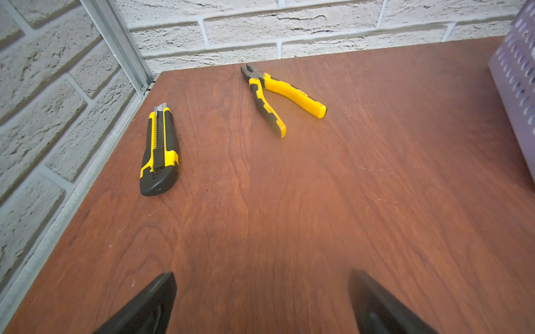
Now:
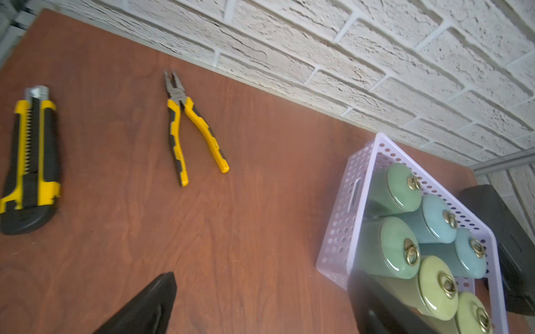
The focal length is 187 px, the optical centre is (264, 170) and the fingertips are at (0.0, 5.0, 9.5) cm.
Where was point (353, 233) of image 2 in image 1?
out of view
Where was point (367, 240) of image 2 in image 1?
out of view
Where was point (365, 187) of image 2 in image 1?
out of view
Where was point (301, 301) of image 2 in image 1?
out of view
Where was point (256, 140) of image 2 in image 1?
[345, 86]
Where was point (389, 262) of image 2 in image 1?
out of view
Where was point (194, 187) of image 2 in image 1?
[293, 137]
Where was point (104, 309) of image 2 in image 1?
[231, 265]
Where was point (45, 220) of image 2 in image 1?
[170, 180]
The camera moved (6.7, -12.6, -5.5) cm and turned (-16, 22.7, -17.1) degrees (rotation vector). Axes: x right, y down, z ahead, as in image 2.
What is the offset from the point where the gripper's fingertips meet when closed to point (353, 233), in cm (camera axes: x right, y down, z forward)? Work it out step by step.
Match in image 1: out of view, so can't triangulate
Depth by eye ≈ 26.1 cm
Right of the camera ≈ 12.5 cm
Down from the camera ≈ 8.3 cm
Offset = (right, down, depth) - fingertips = (12.5, 8.3, 26.1) - (0.0, 5.0, 9.5) = (12.5, 3.3, 16.6) cm
Would the fingertips close on that exact spot? no
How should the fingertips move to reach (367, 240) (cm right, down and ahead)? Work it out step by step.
Match in image 1: out of view, so can't triangulate
Depth by eye ≈ 28.5 cm
Right of the camera ≈ 15.8 cm
Down from the camera ≈ 10.1 cm
Offset = (right, down, depth) - fingertips = (15.8, 10.1, 28.5) - (0.0, 5.0, 9.5) = (15.8, 5.1, 19.0) cm
Would the fingertips close on that exact spot? no
